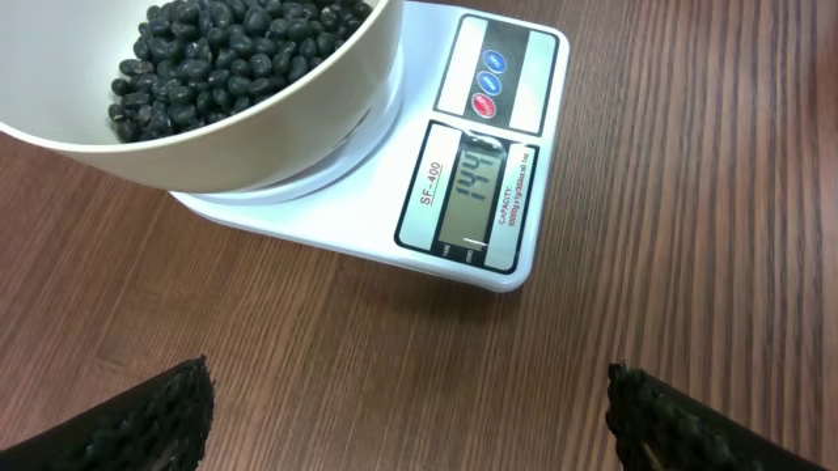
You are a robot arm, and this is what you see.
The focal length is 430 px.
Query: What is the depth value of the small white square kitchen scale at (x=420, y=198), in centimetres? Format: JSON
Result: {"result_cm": 19.8}
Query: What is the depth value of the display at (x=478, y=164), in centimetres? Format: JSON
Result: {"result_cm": 20.5}
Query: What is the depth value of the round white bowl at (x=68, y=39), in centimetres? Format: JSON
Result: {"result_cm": 19.1}
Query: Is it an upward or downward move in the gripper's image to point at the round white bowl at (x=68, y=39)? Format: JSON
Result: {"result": "up"}
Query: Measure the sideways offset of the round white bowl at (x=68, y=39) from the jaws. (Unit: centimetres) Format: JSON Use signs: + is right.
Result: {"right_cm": -16.0}
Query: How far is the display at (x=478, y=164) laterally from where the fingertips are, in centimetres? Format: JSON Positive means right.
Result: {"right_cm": 2.8}
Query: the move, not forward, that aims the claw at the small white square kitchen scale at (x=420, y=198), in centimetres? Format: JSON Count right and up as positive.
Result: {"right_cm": 0.0, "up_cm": 0.1}
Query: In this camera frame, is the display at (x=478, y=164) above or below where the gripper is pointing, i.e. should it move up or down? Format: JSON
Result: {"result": "up"}
